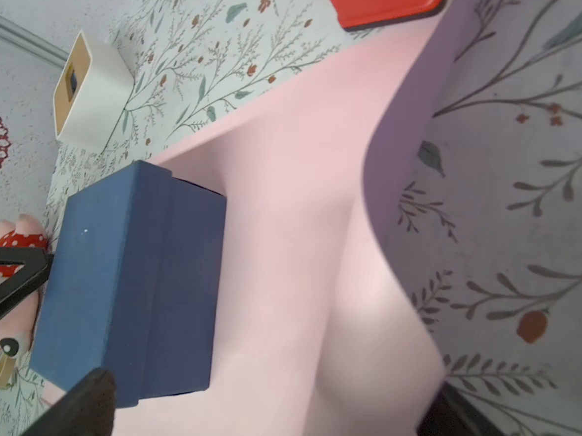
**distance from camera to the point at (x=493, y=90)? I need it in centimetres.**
15.2 cm

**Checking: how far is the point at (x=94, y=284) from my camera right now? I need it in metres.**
0.199 m

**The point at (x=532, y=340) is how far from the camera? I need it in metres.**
0.127 m

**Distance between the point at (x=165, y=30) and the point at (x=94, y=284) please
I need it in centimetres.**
35.6 cm

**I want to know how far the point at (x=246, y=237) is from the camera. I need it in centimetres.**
23.1 cm

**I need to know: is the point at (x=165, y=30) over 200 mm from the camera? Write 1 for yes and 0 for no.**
1

